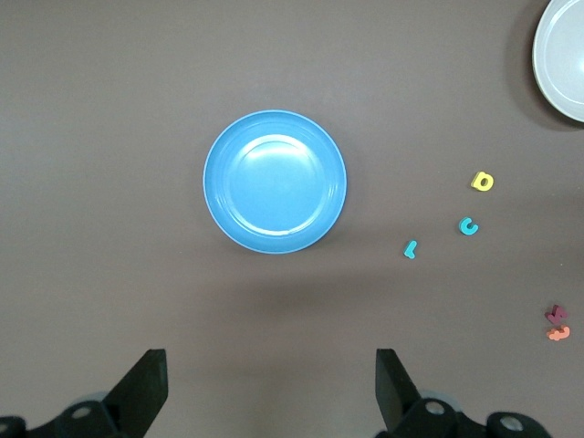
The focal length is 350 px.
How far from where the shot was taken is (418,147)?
1.633 feet

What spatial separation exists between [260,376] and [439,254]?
1.102 feet

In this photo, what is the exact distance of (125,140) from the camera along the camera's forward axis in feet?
1.66

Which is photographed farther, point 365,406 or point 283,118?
point 365,406

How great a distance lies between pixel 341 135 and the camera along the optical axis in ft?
1.63

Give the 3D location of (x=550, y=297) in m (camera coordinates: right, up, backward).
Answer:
(0.385, -0.113, -0.528)

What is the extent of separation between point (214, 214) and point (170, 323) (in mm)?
194

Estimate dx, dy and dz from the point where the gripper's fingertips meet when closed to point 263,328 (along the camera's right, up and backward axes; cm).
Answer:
(-3.9, -10.1, -38.3)

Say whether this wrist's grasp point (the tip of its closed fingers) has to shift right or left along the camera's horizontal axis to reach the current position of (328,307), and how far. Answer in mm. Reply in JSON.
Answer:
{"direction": "right", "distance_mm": 62}

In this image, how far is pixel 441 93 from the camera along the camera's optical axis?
0.48 meters

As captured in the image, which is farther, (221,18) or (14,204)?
(14,204)

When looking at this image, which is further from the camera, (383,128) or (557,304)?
(557,304)

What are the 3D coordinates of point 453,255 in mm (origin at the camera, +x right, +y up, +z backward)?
(234, -47, -521)

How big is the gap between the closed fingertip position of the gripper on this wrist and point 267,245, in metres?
0.35

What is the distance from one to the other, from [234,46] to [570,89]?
1.508ft

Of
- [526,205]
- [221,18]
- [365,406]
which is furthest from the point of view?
[365,406]

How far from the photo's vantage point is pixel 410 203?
1.676 ft

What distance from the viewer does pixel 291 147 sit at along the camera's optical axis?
498 mm

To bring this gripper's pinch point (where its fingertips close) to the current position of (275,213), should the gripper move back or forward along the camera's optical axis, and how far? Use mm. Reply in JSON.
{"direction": "forward", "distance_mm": 348}

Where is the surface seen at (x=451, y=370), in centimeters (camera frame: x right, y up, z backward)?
(24.5, -23.1, -55.0)

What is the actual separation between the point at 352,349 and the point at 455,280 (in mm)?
189

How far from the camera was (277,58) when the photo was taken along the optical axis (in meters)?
0.48

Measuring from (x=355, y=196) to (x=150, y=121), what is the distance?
1.025ft

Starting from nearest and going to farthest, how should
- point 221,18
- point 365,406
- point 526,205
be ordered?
point 221,18 < point 526,205 < point 365,406

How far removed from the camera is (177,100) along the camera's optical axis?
496mm

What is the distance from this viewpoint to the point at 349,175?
507mm

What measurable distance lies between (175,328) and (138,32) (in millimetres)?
433
